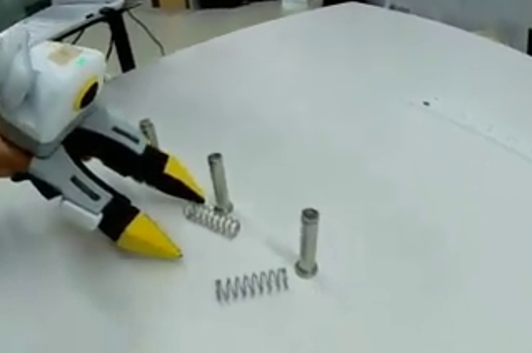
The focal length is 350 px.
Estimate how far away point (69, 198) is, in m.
0.236
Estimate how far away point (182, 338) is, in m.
0.228
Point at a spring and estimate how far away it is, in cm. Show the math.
Position in the image: (264, 282)
Endpoints: (215, 292), (287, 278)
Apparent size = √((287 - 215)² + (292 - 278)²) = 73 px
Real size ≈ 5.3 cm
Distance = focal length × real size / apparent size = 350 × 5.3 / 73 = 25.4 cm
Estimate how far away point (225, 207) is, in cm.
30.7
